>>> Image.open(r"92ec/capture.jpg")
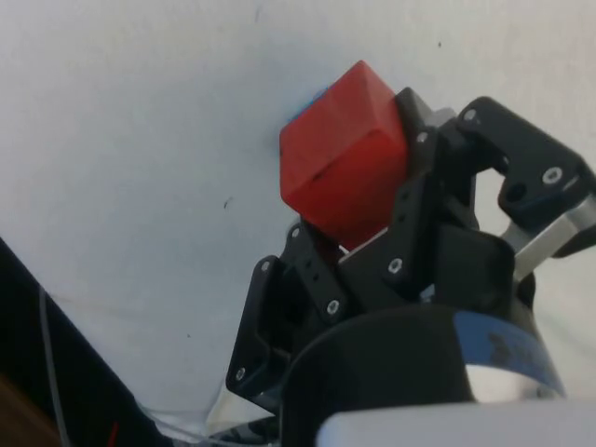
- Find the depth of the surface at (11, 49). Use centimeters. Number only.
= 40.8
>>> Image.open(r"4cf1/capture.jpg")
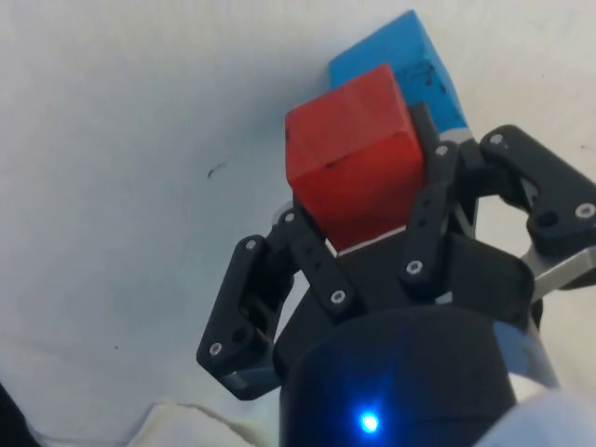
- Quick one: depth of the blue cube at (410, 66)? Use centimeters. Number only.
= 25.6
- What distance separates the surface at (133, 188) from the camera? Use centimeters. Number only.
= 36.9
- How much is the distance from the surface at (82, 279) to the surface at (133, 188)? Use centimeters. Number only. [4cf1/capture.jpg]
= 10.4
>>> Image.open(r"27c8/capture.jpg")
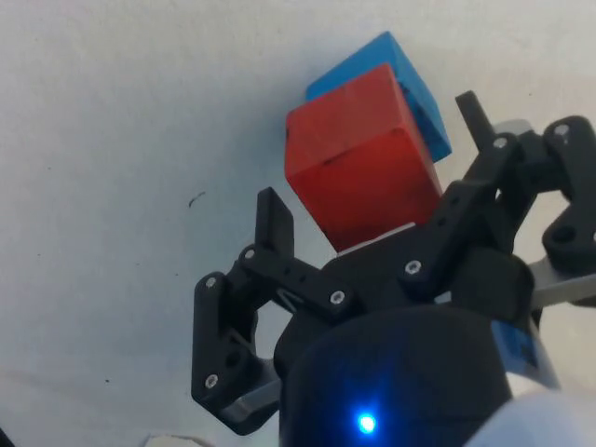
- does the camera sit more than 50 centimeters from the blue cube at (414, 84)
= No.
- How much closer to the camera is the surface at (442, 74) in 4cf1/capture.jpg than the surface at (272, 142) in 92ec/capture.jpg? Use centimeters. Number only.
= 17.0
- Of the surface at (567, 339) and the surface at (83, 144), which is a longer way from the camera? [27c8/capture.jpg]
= surface at (567, 339)
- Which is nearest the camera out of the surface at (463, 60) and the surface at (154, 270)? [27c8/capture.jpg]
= surface at (463, 60)
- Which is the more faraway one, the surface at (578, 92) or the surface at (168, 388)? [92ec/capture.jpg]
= surface at (168, 388)
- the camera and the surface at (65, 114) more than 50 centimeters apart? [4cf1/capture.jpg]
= No.
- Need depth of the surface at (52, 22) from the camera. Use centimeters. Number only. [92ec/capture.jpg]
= 39.2
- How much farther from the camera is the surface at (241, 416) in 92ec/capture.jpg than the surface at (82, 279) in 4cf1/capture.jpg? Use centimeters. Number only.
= 30.6
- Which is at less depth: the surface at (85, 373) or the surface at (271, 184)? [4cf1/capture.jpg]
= surface at (271, 184)
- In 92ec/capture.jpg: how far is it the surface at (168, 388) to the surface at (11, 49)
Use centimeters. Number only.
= 45.6
